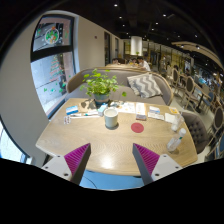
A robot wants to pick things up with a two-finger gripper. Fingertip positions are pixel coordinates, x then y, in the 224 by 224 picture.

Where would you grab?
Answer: [[103, 118], [118, 117]]

